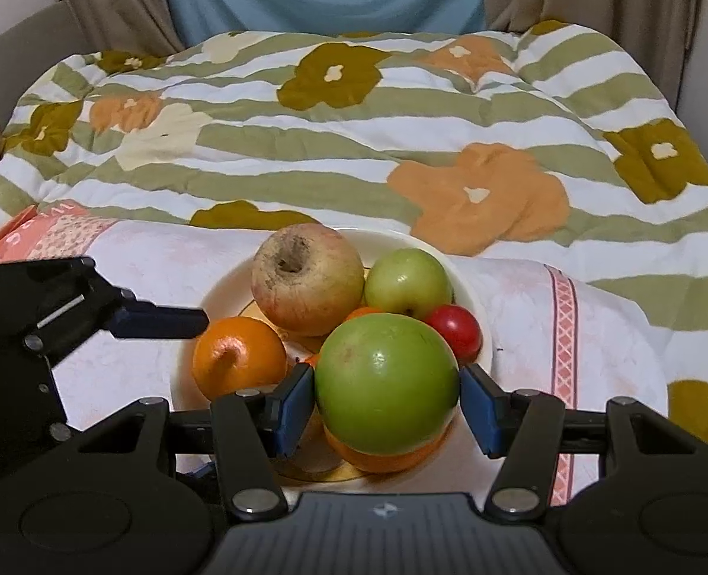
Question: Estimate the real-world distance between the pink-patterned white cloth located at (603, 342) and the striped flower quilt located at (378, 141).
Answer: The estimated distance from the striped flower quilt located at (378, 141) to the pink-patterned white cloth located at (603, 342) is 59.3 centimetres.

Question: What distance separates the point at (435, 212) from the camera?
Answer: From where the picture was taken, the point at (435, 212) is about 63.1 centimetres away.

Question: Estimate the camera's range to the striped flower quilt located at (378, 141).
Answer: The distance between the camera and the striped flower quilt located at (378, 141) comes out to 75.9 centimetres.

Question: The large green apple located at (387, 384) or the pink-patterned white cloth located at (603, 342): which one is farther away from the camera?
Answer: Between the large green apple located at (387, 384) and the pink-patterned white cloth located at (603, 342), the greater distance from the camera belongs to the pink-patterned white cloth.

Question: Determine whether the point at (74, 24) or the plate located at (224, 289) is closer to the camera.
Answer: Of the point at (74, 24) and the plate located at (224, 289), the one in front from the camera's view is the plate located at (224, 289).

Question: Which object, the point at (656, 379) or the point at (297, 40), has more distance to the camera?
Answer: Of the pair the point at (656, 379) and the point at (297, 40), the one farther out is the point at (297, 40).

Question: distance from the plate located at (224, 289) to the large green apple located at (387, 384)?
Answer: The direct distance between the plate located at (224, 289) and the large green apple located at (387, 384) works out to 21.5 centimetres.

